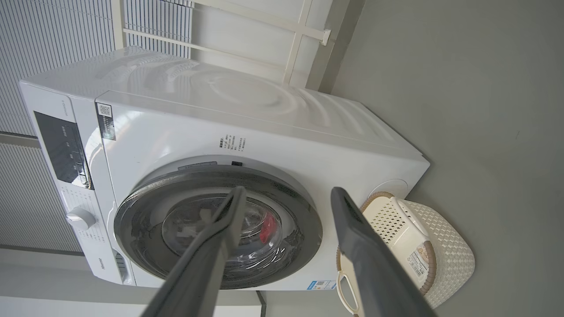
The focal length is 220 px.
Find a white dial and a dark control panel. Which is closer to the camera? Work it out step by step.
White dial: at (79, 218), depth ≈ 47.5 cm
Dark control panel: at (61, 149), depth ≈ 39.6 cm
Compare the depths: 39.6 < 47.5
Closer to the camera: dark control panel
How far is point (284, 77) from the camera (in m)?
1.263
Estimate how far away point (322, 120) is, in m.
0.564
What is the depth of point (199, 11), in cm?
113.7
